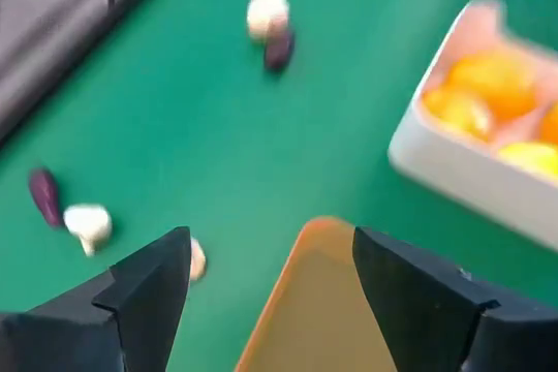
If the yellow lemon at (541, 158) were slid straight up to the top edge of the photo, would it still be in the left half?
No.
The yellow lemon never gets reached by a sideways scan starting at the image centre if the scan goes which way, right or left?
Left.
